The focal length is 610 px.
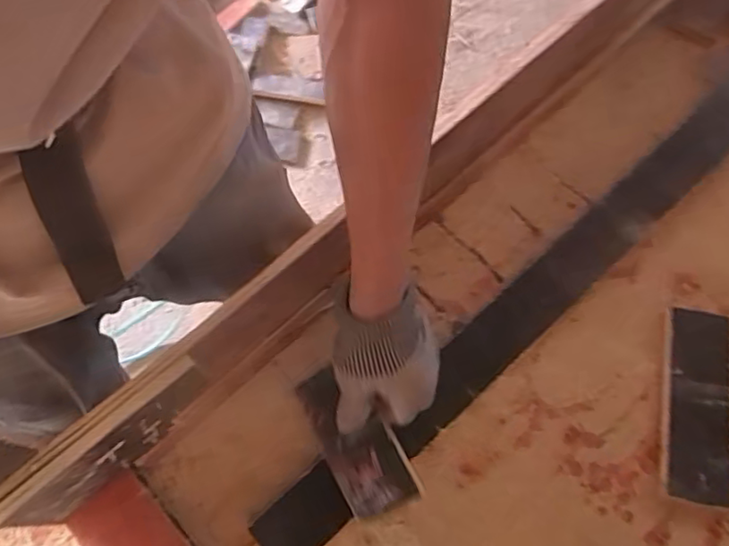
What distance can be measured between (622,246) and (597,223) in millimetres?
42

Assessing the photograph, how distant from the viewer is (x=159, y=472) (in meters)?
0.58

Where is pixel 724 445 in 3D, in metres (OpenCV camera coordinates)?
(0.342, 0.165, 0.600)

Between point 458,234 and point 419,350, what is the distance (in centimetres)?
23.3

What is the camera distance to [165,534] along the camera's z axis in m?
0.56

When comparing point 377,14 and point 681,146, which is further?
point 681,146

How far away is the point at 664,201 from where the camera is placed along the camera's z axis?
2.258ft

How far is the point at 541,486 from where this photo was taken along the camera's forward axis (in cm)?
59.9

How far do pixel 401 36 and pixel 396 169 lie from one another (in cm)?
7.8

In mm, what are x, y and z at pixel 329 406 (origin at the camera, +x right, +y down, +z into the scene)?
(-32, 120, 548)

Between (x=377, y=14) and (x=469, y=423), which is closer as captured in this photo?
(x=377, y=14)

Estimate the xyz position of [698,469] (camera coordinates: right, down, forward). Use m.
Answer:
(0.312, 0.185, 0.587)

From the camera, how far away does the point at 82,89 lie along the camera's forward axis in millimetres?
222

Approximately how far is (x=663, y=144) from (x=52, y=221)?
685mm

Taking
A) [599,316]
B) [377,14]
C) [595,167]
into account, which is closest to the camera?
[377,14]

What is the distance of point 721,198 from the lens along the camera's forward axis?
28.66 inches

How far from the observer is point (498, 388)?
24.97 inches

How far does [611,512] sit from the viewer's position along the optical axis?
1.921ft

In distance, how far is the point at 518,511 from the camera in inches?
23.11

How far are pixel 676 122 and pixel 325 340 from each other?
49.1 centimetres

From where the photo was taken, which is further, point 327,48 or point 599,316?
point 599,316

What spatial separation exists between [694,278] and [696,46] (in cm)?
30.8

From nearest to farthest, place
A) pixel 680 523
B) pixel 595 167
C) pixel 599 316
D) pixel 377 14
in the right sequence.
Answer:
pixel 377 14 → pixel 680 523 → pixel 599 316 → pixel 595 167
